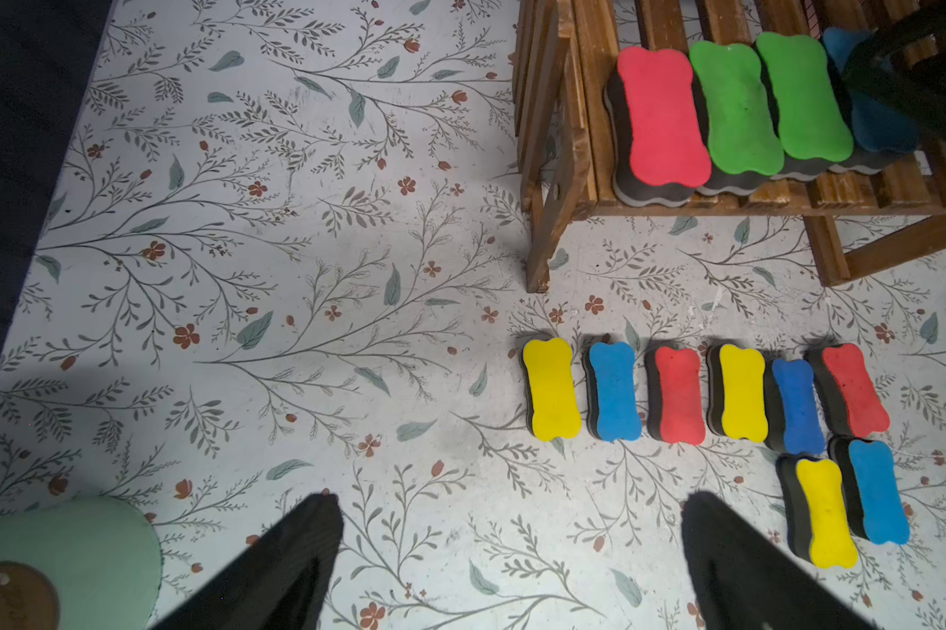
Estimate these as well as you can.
[INFO] the blue eraser at (x=878, y=130) left/right of gripper: Right.
[INFO] tool tip to the blue eraser at (x=878, y=130) along axis: 13.0 cm.
[INFO] gripper-frame vertical shift to the blue eraser at (x=878, y=130): 7.9 cm up.
